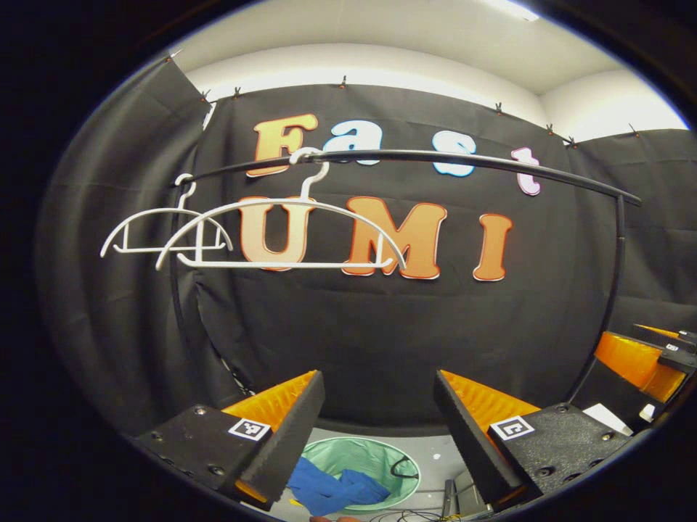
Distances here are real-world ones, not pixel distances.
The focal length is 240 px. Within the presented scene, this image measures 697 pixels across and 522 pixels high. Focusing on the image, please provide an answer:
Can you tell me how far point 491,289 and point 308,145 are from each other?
877 millimetres

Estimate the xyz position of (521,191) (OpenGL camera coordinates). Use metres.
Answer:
(0.602, 0.288, -0.619)

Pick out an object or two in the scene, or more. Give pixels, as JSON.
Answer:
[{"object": "smaller hanger", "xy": [162, 235]}, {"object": "green laundry hamper", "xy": [394, 458]}, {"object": "blue clothes", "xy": [332, 489]}, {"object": "black clothes rail", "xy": [427, 159]}, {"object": "larger hanger", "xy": [282, 239]}]

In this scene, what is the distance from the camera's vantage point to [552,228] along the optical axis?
0.605 meters

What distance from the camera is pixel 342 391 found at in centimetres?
83.0

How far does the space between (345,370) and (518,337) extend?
2.396 feet

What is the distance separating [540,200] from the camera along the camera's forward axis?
1.971ft

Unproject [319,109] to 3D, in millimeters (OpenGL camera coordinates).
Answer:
(-134, 644, -698)

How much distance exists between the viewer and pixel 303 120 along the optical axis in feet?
2.310

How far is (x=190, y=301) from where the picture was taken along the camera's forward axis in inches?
33.12

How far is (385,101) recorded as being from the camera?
2.203ft

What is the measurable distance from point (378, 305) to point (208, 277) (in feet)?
2.265

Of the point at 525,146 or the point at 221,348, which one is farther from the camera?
the point at 221,348

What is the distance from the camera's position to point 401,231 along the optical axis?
2.362ft

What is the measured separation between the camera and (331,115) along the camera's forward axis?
0.697 meters

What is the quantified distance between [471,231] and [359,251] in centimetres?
38.5
